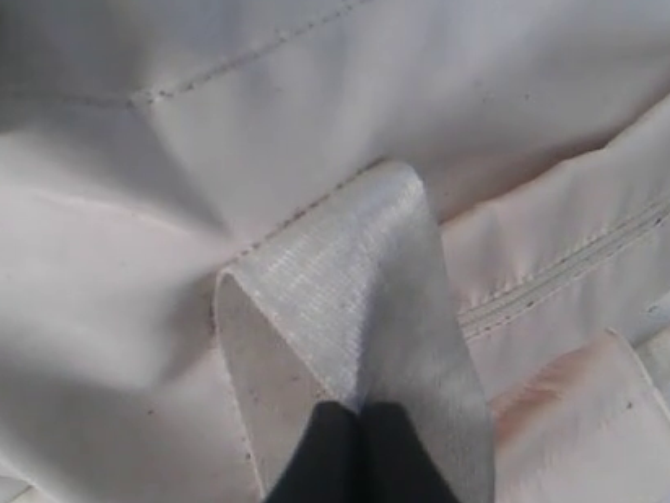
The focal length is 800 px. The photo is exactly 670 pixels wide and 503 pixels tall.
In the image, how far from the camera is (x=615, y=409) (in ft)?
1.04

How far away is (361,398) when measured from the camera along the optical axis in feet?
0.41

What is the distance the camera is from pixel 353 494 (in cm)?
9.0

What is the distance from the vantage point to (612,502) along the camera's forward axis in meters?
0.31

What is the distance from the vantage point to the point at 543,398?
0.31 meters

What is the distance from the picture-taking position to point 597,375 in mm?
316

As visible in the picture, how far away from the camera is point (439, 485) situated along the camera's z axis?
0.298 feet

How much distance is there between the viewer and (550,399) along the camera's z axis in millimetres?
310

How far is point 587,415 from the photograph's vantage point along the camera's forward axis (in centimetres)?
31.3
